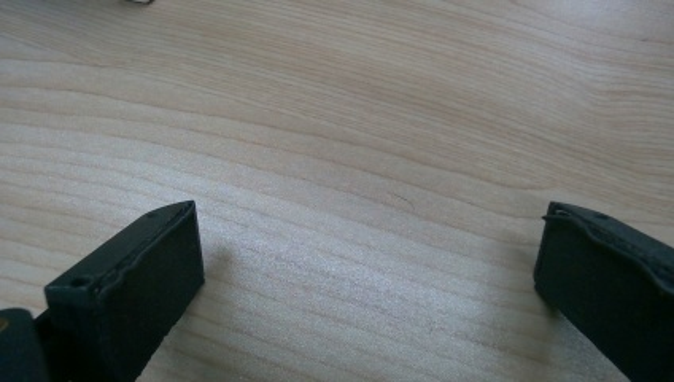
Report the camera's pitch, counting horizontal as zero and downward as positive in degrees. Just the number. 64
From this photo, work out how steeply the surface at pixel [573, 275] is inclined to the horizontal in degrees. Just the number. 86
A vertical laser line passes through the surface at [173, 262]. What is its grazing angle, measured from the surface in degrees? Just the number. 3
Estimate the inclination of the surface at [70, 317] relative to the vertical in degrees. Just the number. 56
